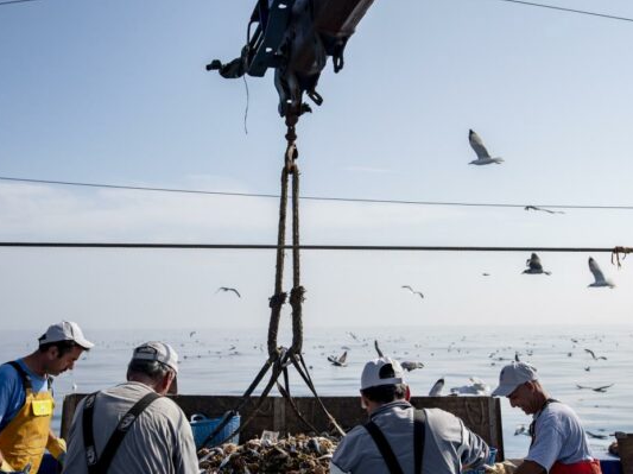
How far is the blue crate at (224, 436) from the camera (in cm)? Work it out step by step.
Opposite edges: (190, 425), (240, 425)
Physical size: about 39.4 cm
Apparent size = 240 - 190 = 50 px
Focal length: about 660 px
Distance = focal length * physical size / apparent size = 660 * 39.4 / 50 = 520.1 cm
